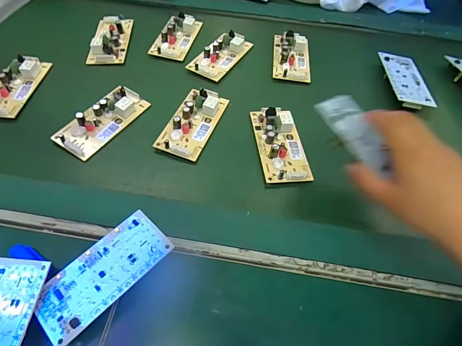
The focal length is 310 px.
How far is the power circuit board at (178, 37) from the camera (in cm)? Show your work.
Edge pixels: (187, 14), (163, 58)
Actual size ≈ 8.0 cm
Apparent size = √((187 − 163)² + (58 − 14)²) = 50 px
Distance from the camera = focal length × actual size / apparent size = 310 × 8.0 / 50 = 49.6 cm
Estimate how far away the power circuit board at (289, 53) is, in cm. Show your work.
Edge pixels: (291, 30), (291, 81)
Actual size ≈ 7.9 cm
Apparent size = 81 − 30 = 51 px
Distance from the camera = focal length × actual size / apparent size = 310 × 7.9 / 51 = 48.0 cm
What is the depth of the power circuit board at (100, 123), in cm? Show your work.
Edge pixels: (66, 150), (134, 91)
Actual size ≈ 11.2 cm
Apparent size = √((134 − 66)² + (150 − 91)²) = 90 px
Distance from the camera = focal length × actual size / apparent size = 310 × 11.2 / 90 = 38.6 cm
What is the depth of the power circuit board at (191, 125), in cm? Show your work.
Edge pixels: (211, 90), (174, 155)
Actual size ≈ 9.5 cm
Apparent size = √((211 − 174)² + (155 − 90)²) = 75 px
Distance from the camera = focal length × actual size / apparent size = 310 × 9.5 / 75 = 39.3 cm
